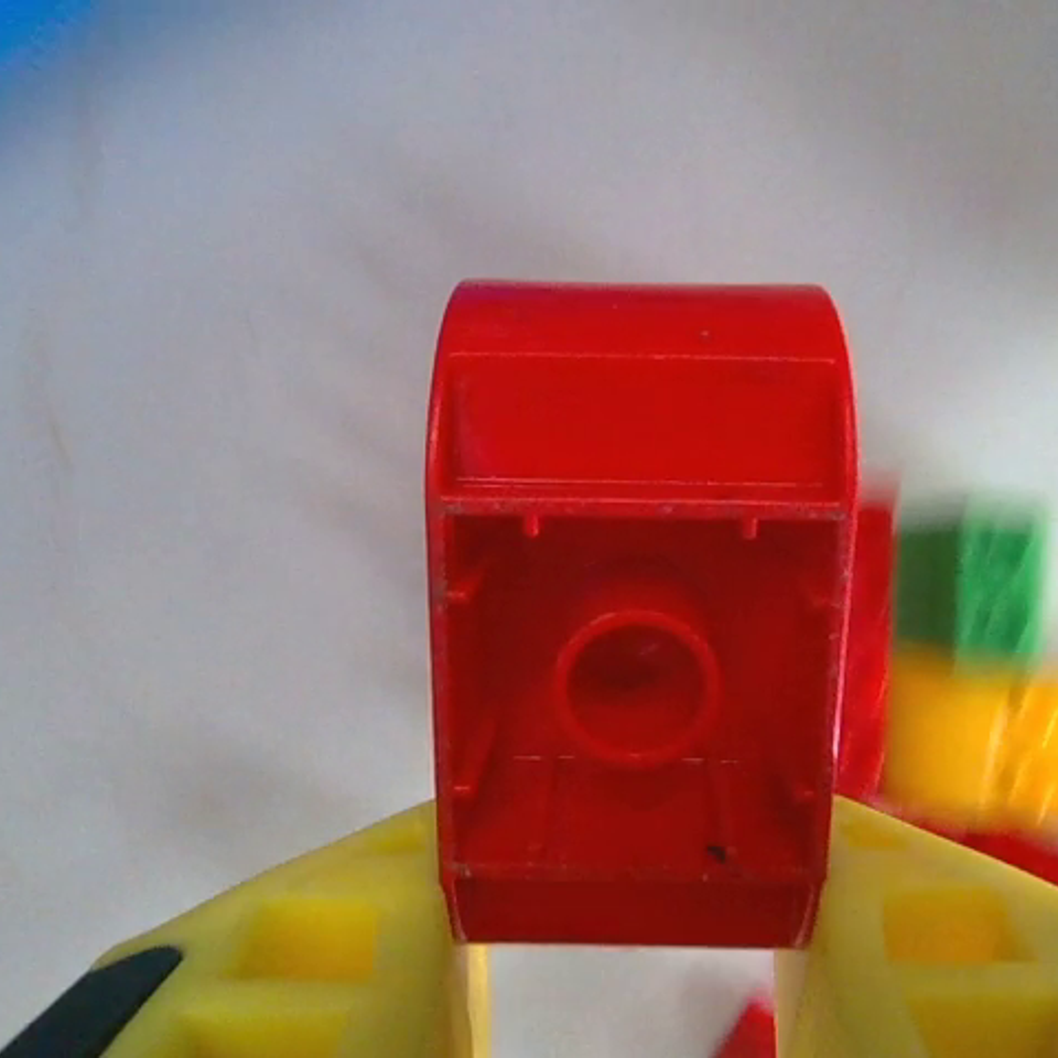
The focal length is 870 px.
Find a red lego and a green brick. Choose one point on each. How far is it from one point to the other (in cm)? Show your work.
Red lego: pixel (642, 446), depth ~ 6.8 cm
Green brick: pixel (968, 583), depth ~ 17.1 cm
Offset across the image ~ 6.9 cm
Depth offset = 17.1 - 6.8 = 10.3 cm
Total distance = sqrt(offset across the image**2 + depth offset**2) = sqrt(6.9**2 + 10.3**2) = 12.4 cm
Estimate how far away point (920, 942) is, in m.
0.070
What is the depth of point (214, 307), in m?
0.177
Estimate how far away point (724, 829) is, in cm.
7.1
